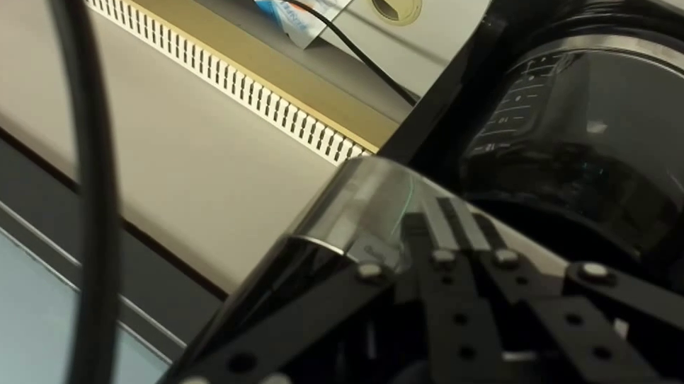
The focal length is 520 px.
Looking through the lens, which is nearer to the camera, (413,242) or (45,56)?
(413,242)

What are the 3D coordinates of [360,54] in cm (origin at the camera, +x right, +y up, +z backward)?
(2.1, 15.8, -58.8)

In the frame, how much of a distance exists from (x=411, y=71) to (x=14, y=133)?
473 millimetres

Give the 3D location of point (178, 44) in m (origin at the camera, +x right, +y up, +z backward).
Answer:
(-0.196, 0.178, -0.622)

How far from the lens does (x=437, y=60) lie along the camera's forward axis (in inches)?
24.00

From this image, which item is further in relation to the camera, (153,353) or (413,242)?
(153,353)

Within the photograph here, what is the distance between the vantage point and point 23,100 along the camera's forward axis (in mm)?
629

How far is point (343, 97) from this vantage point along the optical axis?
1.969ft

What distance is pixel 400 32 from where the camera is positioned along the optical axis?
614mm

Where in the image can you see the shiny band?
(355,200)

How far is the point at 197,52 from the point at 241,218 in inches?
8.19

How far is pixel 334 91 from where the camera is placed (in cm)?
60.3

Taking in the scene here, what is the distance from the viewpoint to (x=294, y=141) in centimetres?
62.0

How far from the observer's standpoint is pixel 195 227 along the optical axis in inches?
22.01

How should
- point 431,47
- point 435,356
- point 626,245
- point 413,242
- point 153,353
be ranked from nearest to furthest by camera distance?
point 435,356
point 413,242
point 626,245
point 153,353
point 431,47

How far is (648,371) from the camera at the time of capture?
84mm

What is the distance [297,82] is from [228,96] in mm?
99
